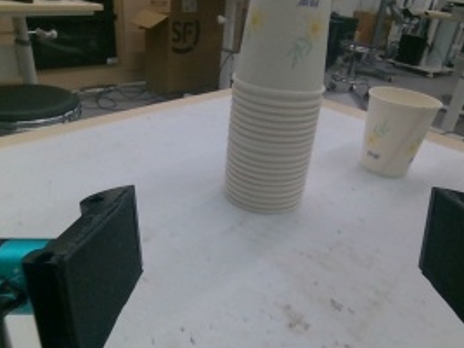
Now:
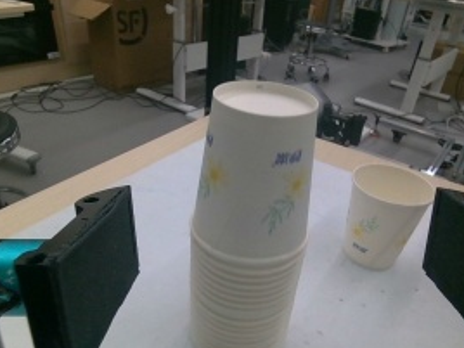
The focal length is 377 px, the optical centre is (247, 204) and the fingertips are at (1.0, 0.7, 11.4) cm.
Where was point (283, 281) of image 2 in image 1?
[301, 119]
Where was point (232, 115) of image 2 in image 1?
out of view
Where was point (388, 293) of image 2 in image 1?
[396, 191]
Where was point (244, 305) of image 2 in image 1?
[270, 137]
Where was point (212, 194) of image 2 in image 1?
[252, 37]
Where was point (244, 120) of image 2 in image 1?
out of view
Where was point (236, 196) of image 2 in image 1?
[269, 34]
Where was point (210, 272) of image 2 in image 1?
[245, 108]
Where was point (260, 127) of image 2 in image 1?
out of view
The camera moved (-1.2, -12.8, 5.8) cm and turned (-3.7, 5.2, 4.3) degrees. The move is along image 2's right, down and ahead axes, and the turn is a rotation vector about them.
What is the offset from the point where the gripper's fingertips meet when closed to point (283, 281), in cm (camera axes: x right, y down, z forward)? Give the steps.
Same point in image 1: (301, 119)
Lens distortion: small
With the camera's turn undone = (301, 119) rotated by (3.7, -5.2, -4.3) degrees = (260, 91)
Shift in y = 91 - 281 = -190 px
Pixels from centre = 91 - 204 = -113 px
Depth = (focal length × move down - pixels from centre × move ahead) / shift = (377 × (-12.8) - (-113) × 5.8) / (-190) = (-4825.6 - (-655.4)) / (-190) = -4170.2 / (-190) = 21.9 cm
Right of the camera = (x - centre x) × depth / focal length = (283 - 247) × 21.9 / 377 = 2.1 cm
Down from the camera = (y - centre y) × depth / focal length = (281 - 204) × 21.9 / 377 = 4.5 cm
From the fingertips = (right, down, depth) - fingertips = (2.1, 4.5, 21.9) - (1.0, 0.7, 11.4) = (1.1, 3.8, 10.5) cm
Between the fingers? no
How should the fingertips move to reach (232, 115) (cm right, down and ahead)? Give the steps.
Same point in image 1: out of view, so can't triangulate
Depth ≈ 17.1 cm
Right of the camera = (x - centre x) × depth / focal length = (232 - 247) × 17.1 / 377 = -0.7 cm
Down from the camera = (y - centre y) × depth / focal length = (115 - 204) × 17.1 / 377 = -4.0 cm
From the fingertips = (right, down, depth) - fingertips = (-0.7, -4.0, 17.1) - (1.0, 0.7, 11.4) = (-1.7, -4.7, 5.7) cm
Between the fingers? no
